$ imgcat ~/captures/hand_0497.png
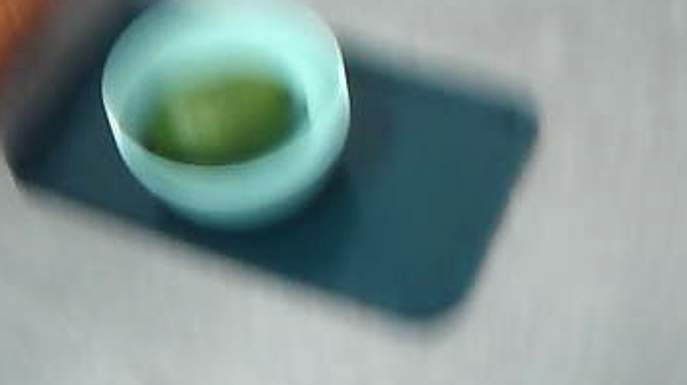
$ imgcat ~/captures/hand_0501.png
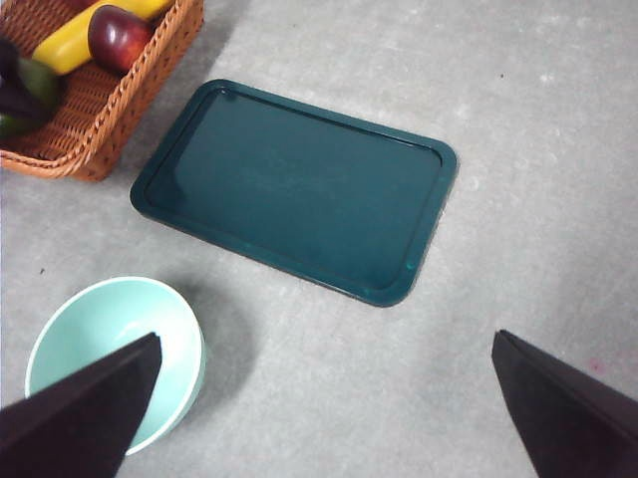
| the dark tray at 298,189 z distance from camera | 0.41 metres |
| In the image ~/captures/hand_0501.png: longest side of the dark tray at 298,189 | 0.27 metres |
